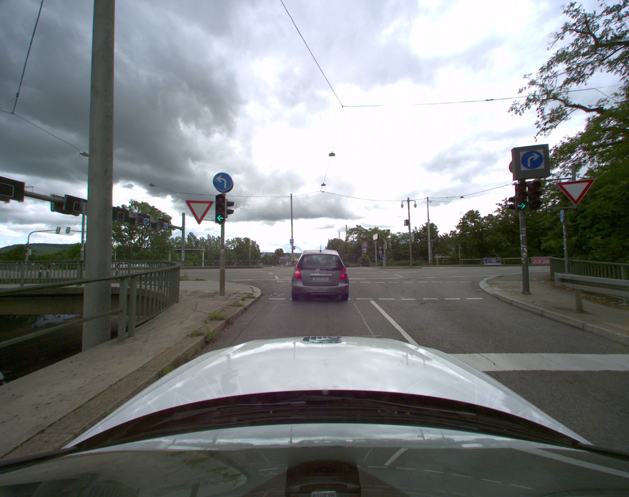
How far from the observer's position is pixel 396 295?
798cm

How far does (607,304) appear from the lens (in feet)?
18.8

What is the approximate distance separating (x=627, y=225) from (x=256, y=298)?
11.5 m

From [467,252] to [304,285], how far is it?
44.7 metres

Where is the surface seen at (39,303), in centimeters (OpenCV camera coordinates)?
(-1218, 244, 1027)

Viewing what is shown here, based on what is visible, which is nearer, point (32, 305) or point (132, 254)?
point (32, 305)

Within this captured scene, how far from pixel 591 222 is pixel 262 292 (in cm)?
1206

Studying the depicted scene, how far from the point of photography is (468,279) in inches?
483

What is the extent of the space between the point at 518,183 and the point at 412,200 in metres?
14.6

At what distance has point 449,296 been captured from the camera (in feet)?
25.3

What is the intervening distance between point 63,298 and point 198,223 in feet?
26.8

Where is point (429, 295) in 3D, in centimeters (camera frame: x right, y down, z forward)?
(373, 162, 793)

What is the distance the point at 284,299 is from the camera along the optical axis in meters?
7.30

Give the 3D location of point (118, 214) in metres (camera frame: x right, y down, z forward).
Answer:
(-18.87, -3.04, 22.18)

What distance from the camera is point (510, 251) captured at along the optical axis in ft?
115

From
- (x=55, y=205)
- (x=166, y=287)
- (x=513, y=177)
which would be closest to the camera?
(x=166, y=287)

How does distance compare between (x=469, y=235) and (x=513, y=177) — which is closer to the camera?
(x=513, y=177)

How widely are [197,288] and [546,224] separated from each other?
1591cm

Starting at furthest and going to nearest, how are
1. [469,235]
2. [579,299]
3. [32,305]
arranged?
[469,235] > [32,305] > [579,299]

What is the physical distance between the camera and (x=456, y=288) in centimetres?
944

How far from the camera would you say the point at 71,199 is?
18.0m

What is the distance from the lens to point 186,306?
236 inches
